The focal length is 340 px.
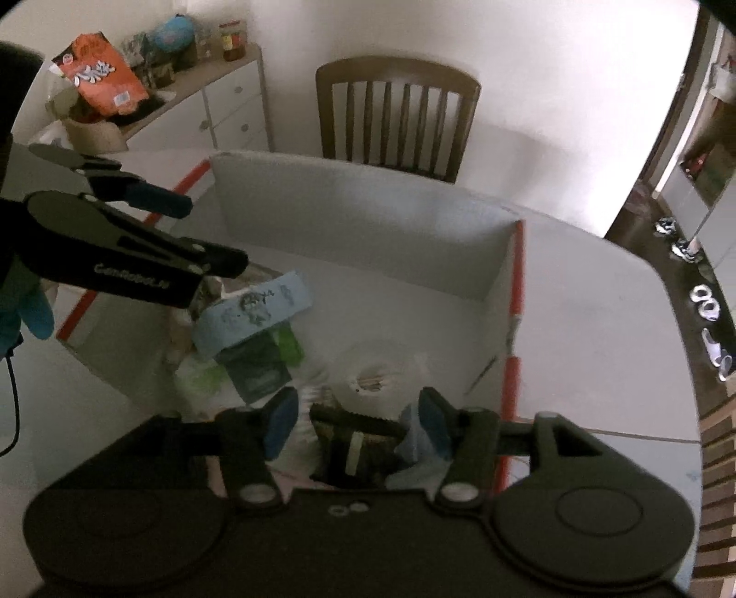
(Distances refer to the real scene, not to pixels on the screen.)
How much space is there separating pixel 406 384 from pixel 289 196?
0.608ft

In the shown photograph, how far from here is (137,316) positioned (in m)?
0.238

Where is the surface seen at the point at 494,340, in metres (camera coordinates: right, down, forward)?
(0.090, 0.018, 0.219)

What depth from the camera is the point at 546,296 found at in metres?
0.323

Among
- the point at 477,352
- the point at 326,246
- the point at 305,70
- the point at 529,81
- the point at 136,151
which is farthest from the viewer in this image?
the point at 305,70

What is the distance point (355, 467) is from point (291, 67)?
1133 mm

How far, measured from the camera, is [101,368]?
0.201m

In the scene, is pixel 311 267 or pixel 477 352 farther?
pixel 311 267

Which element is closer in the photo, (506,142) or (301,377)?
(301,377)

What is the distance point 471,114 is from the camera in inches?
31.61

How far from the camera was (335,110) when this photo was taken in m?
0.882

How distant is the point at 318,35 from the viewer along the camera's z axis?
763mm

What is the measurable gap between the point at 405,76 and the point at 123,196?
0.873 m

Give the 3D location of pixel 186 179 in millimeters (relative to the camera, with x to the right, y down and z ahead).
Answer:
(-151, -116, 253)

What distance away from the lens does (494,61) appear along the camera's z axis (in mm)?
703

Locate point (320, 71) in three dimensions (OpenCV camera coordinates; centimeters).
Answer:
(-10.8, -64.3, 74.1)

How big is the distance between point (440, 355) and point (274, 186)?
20.4 centimetres

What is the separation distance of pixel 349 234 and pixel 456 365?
0.146 metres

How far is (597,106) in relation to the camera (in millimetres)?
676

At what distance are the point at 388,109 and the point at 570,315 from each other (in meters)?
0.836

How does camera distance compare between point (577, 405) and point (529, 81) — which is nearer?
point (577, 405)

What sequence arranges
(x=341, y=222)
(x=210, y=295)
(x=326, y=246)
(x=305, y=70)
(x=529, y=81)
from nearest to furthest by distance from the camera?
(x=210, y=295) < (x=341, y=222) < (x=326, y=246) < (x=529, y=81) < (x=305, y=70)

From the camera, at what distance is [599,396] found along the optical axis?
0.261 metres
